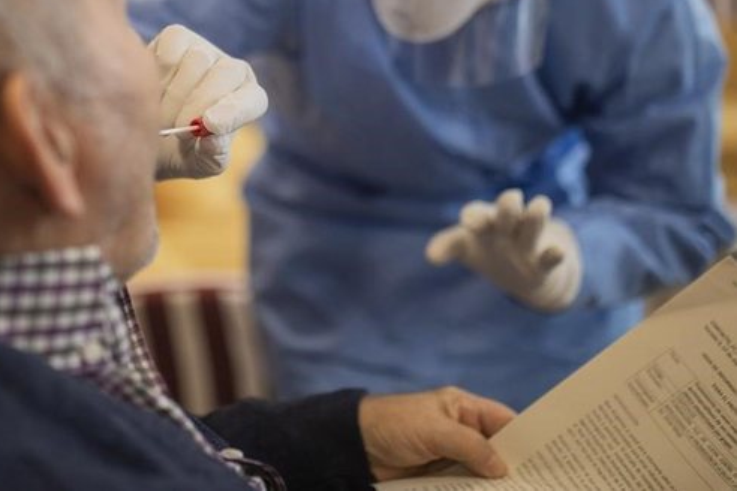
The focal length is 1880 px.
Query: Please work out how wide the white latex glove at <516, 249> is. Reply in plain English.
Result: 0.08 meters wide.
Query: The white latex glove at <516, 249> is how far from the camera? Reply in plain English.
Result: Its depth is about 1.62 meters.
